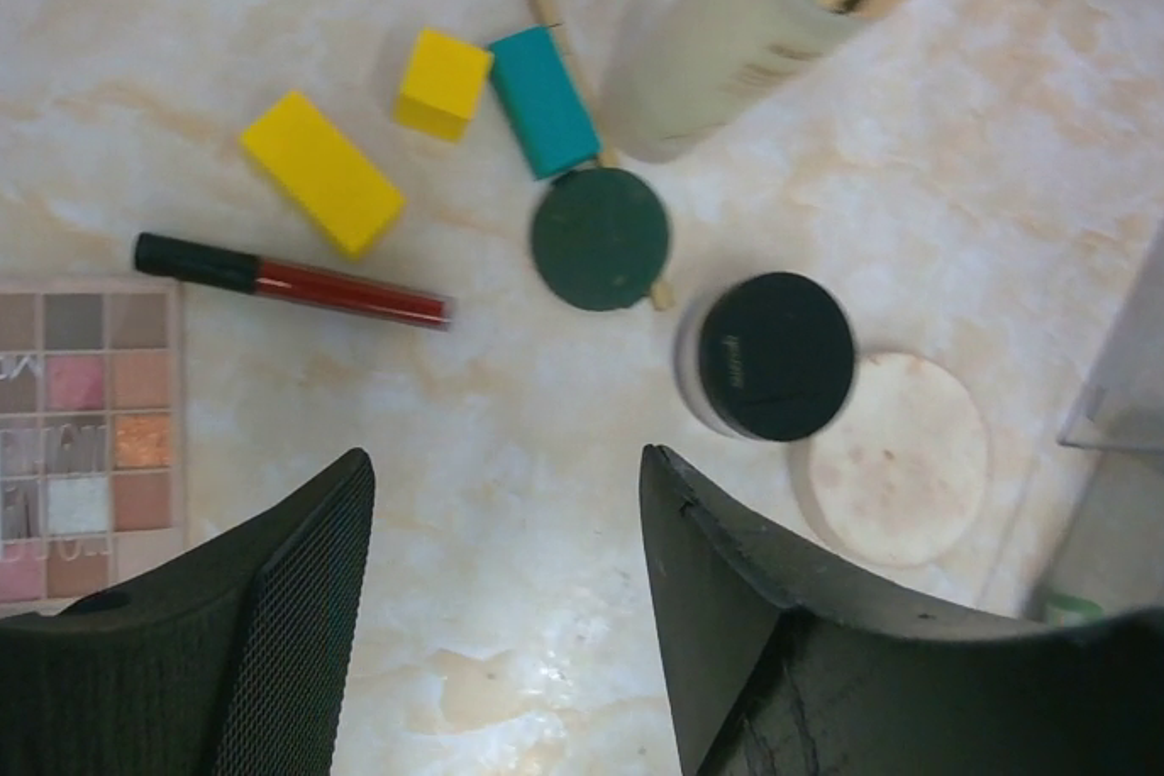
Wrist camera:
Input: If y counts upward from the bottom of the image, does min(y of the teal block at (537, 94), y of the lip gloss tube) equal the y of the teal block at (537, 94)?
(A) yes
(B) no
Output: B
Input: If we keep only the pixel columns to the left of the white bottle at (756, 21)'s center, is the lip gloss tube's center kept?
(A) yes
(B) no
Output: A
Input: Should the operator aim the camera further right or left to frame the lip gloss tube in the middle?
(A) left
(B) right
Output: A
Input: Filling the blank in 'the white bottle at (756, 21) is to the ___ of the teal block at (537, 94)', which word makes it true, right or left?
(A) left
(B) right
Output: B
